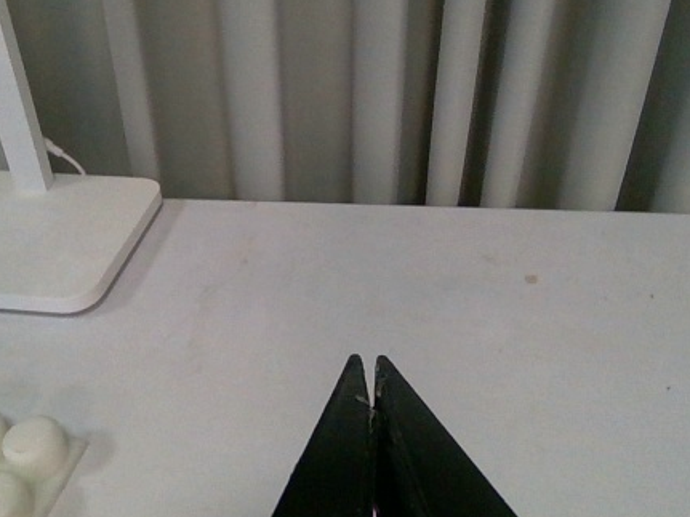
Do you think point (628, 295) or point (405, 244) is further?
point (405, 244)

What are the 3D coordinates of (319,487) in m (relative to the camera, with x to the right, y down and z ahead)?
(-0.003, 0.025, 0.071)

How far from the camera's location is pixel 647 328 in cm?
40.5

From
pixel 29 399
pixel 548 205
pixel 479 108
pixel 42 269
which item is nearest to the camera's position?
pixel 29 399

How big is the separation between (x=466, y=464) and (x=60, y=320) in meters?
0.37

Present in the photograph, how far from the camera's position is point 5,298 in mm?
386

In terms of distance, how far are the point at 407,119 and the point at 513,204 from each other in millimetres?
111

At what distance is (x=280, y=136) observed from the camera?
1.705ft

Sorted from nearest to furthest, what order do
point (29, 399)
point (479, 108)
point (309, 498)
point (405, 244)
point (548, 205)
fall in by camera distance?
point (309, 498), point (29, 399), point (405, 244), point (479, 108), point (548, 205)

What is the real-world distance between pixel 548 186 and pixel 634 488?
290 millimetres

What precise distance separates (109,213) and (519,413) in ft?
1.04

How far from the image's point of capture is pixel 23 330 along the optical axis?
38.2 centimetres

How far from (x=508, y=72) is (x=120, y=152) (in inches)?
13.35

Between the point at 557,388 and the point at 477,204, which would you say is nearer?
the point at 557,388

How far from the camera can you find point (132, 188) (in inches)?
19.78

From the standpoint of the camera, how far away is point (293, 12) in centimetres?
48.2

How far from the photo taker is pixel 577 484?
1.021ft

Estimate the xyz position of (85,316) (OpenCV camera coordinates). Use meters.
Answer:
(-0.165, 0.037, 0.395)

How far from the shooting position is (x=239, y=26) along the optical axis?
475 millimetres

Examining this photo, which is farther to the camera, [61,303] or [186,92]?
[186,92]

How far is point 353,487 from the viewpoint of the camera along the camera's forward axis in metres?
0.07

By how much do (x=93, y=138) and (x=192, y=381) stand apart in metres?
0.31

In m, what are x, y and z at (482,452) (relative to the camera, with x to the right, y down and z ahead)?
(0.067, 0.095, 0.324)
